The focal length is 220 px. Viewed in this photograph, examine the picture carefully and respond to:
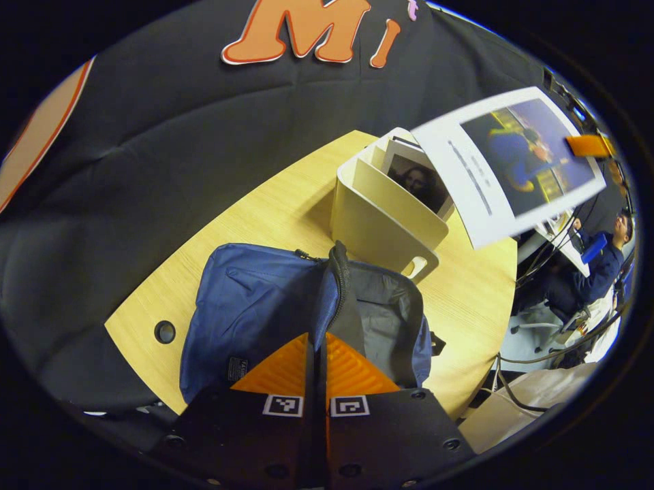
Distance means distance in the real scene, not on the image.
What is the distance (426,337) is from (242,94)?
585mm

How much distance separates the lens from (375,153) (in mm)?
446

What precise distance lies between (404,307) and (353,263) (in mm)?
136

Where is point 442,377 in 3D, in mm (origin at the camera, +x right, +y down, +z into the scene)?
(240, 299, 316)

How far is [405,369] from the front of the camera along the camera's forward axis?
0.290m

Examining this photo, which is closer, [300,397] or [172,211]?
[300,397]

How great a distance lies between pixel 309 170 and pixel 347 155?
17.8cm

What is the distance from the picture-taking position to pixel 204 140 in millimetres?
288

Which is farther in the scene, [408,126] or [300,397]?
[408,126]

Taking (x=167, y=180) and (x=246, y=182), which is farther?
(x=246, y=182)

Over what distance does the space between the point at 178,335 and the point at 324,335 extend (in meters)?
0.374

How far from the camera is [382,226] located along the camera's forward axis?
14.32 inches

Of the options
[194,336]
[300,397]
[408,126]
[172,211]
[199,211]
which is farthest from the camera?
[408,126]

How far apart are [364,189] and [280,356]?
407 mm

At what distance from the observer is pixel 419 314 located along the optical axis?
0.345 m

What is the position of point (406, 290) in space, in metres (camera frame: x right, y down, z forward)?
(0.149, 0.095, 0.379)

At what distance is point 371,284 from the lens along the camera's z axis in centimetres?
38.4

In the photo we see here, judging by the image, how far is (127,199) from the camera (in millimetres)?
221

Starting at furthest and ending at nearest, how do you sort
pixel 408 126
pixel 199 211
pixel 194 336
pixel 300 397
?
pixel 408 126 > pixel 199 211 > pixel 194 336 > pixel 300 397

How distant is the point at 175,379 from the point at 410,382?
1.423ft

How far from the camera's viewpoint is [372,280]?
0.385 meters

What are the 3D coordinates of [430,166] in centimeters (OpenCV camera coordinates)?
(19.0, -16.1, 34.1)

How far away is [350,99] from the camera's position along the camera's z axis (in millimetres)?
585
